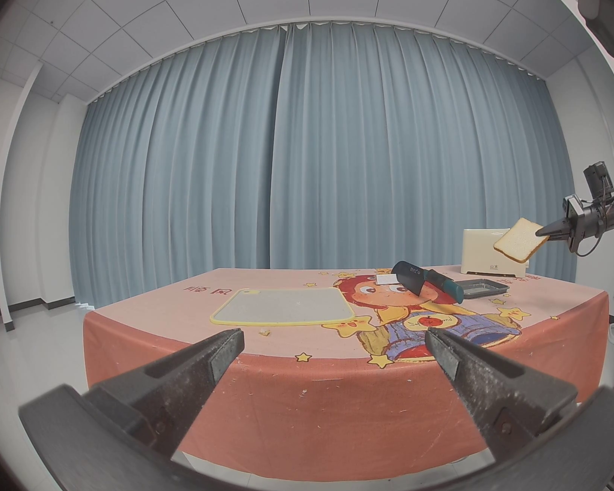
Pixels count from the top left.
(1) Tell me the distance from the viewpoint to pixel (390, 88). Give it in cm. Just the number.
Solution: 113.8
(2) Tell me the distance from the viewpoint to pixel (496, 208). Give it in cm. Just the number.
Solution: 109.5
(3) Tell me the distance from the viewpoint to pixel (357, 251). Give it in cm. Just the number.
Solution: 125.1
